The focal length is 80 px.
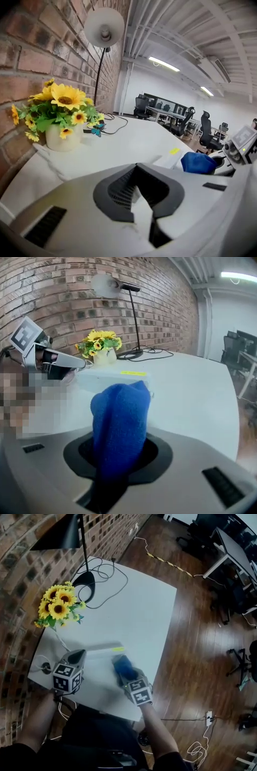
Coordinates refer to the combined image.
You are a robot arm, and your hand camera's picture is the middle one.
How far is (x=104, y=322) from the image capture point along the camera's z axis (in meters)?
0.392

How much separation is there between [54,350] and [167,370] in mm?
329

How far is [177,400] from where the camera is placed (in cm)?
15.6

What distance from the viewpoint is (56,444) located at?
0.088 m

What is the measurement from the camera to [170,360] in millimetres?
358

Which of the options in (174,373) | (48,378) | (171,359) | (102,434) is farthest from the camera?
(171,359)

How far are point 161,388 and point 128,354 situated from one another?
1.227 feet

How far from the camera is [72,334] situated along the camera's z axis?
12.46 inches

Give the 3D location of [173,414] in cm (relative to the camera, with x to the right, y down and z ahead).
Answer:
(8.0, 5.0, 13.0)

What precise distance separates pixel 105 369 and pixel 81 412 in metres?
0.231

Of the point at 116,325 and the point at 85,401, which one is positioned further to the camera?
the point at 116,325

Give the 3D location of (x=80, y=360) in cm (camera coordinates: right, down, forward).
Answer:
(-11.6, -6.0, 17.0)

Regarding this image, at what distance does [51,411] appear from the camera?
0.478 feet

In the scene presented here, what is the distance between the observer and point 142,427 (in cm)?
6.8

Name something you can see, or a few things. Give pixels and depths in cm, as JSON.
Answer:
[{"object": "bunched blue cloth", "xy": [121, 417], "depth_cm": 6.5}]

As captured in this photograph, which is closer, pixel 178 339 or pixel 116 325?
pixel 116 325

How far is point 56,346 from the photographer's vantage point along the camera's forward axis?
0.288 metres

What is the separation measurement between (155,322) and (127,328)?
0.372 metres
